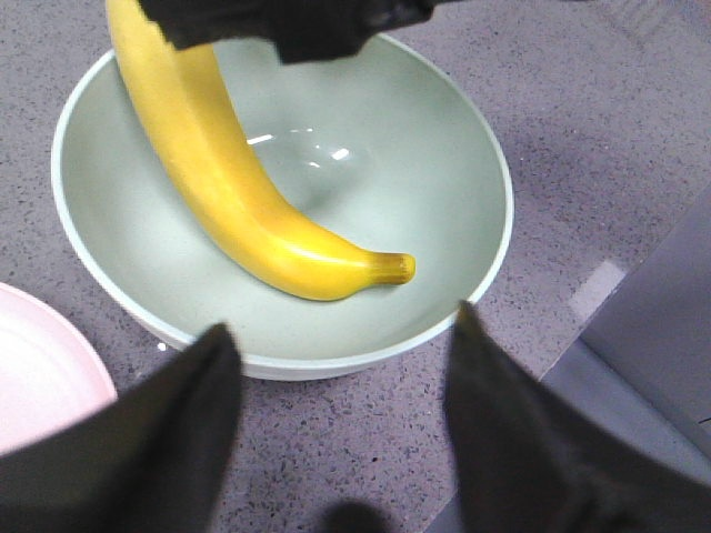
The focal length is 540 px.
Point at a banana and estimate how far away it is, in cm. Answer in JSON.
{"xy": [176, 89], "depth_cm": 23.3}
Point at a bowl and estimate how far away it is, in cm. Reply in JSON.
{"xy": [369, 139], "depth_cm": 32.1}
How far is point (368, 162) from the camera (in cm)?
32.4
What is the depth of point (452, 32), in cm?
46.5
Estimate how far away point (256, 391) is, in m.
0.27
